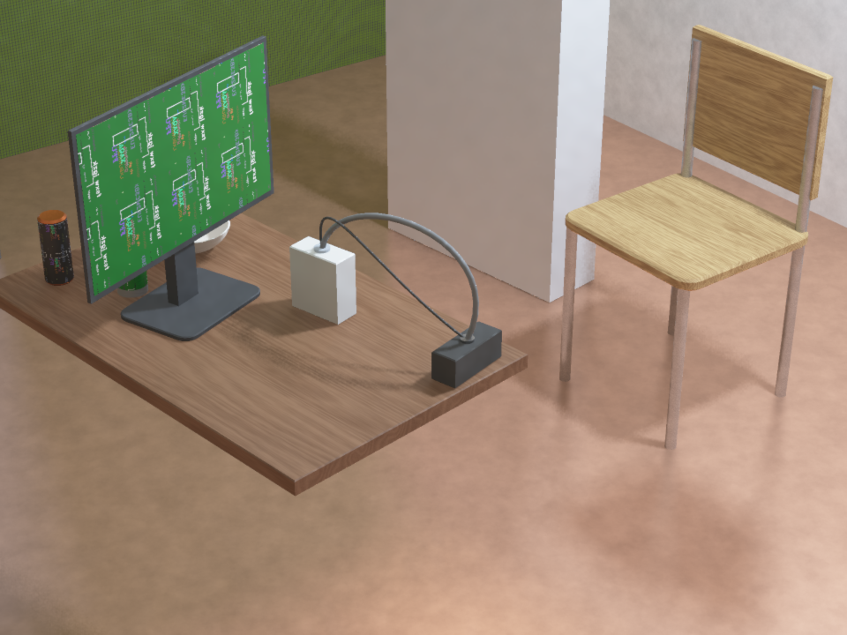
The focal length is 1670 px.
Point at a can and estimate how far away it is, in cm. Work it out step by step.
Pixel: (56, 247)
Edge pixels: (50, 209), (60, 285)
Size in the image = sqrt((60 - 50)**2 + (285 - 209)**2) = 77 px
True size ~ 14.2 cm
Distance from the camera = focal length * true size / size in the image = 1670 * 14.2 / 77 = 308.0 cm
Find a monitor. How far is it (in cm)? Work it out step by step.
Pixel: (175, 189)
Edge pixels: (166, 82), (180, 341)
Size in the image = sqrt((180 - 166)**2 + (341 - 82)**2) = 259 px
True size ~ 44.9 cm
Distance from the camera = focal length * true size / size in the image = 1670 * 44.9 / 259 = 289.5 cm
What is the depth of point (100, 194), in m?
2.705
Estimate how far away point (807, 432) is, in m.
4.012
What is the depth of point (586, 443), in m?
3.975
